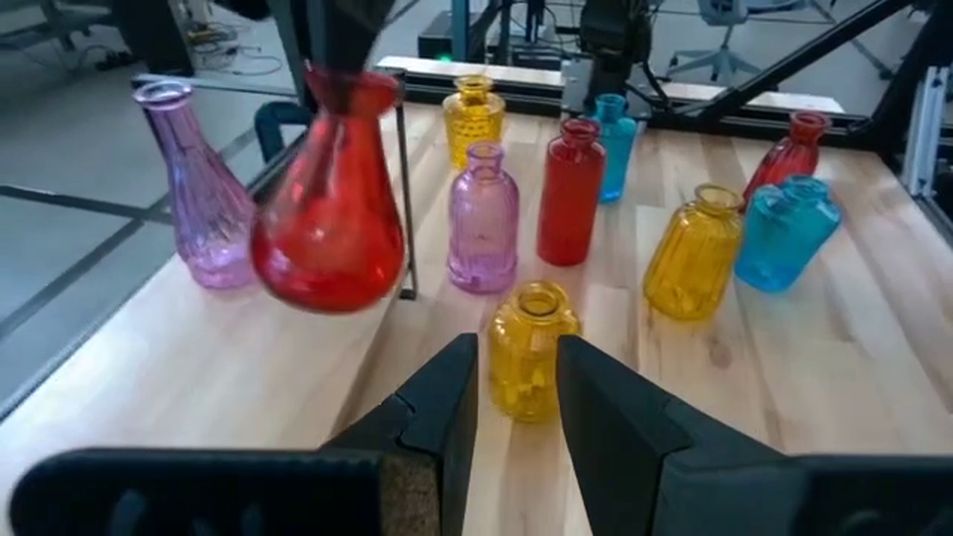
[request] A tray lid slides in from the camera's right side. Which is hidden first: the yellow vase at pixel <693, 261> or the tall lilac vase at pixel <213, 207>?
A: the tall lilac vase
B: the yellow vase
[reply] B
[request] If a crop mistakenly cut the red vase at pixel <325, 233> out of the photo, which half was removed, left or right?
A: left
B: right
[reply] A
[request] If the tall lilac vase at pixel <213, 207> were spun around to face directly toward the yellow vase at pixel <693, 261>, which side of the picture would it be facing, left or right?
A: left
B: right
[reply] B
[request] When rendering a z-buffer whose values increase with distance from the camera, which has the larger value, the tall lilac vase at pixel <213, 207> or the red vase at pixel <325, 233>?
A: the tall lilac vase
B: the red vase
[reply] A
